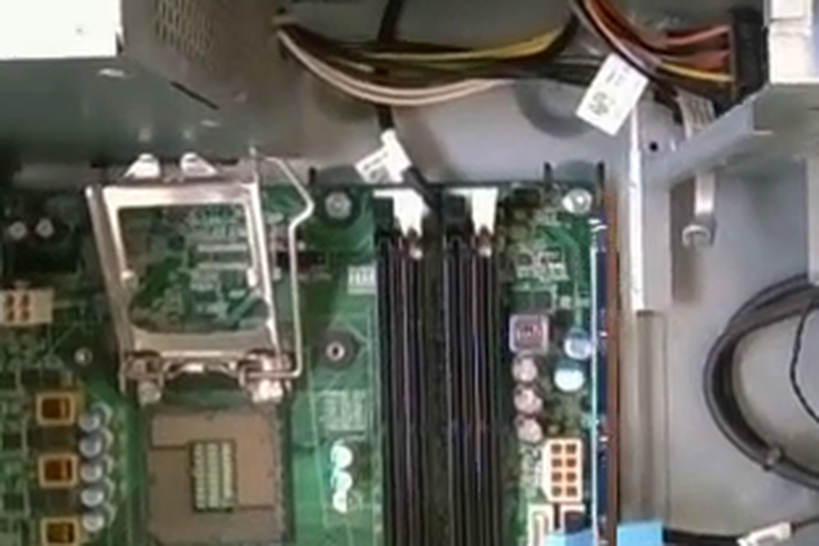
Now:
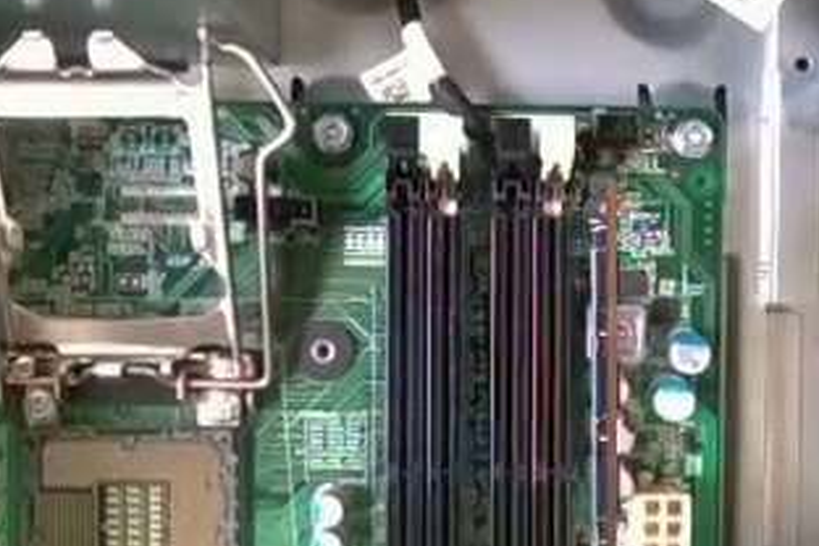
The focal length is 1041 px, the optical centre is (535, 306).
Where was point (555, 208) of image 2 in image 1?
[486, 251]
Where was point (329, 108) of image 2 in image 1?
[335, 188]
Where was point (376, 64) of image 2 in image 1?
[366, 156]
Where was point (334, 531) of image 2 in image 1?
[347, 471]
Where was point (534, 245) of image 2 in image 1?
[473, 276]
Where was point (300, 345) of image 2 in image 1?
[320, 347]
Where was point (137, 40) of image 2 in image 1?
[208, 152]
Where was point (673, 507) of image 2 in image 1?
[570, 448]
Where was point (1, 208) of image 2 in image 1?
[124, 265]
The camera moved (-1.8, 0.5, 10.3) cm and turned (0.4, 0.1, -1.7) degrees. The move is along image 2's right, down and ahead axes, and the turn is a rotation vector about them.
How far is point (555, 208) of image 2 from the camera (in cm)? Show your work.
Same point in image 1: (486, 251)
Lens distortion: small
Corrected for the turn = (486, 251) rotated by (-0.4, -0.1, 1.7) degrees = (486, 257)
Parallax in x = 486 - 555 = -69 px
Pixels from centre = 486 - 535 = -49 px
Depth = (focal length × move right - pixels from centre × move ahead) / parallax = (1041 × (-1.8) - (-49) × 10.3) / (-69) = (-1873.8 - (-504.7)) / (-69) = -1369.1 / (-69) = 19.8 cm
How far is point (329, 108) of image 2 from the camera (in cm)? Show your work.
Same point in image 1: (335, 188)
Lens distortion: small
Corrected for the turn = (335, 188) rotated by (-0.4, -0.1, 1.7) degrees = (337, 189)
Parallax in y = 189 - 108 = 81 px
Pixels from centre = 189 - 306 = -117 px
Depth = (focal length × move down - pixels from centre × move ahead) / parallax = (1041 × 0.5 - (-117) × 10.3) / 81 = (520.5 - (-1205.1)) / 81 = 1725.6 / 81 = 21.3 cm
